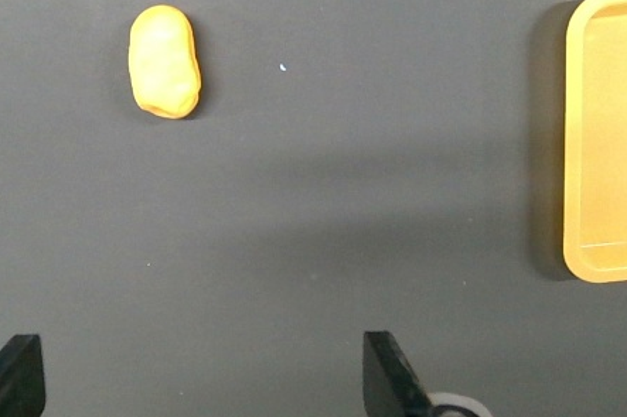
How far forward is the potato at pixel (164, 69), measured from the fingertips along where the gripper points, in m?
Around 0.29 meters to go.
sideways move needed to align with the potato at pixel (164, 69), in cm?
5 centimeters to the left, more or less.
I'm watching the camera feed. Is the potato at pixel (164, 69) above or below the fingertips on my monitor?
In the shot, the potato at pixel (164, 69) is above the fingertips.
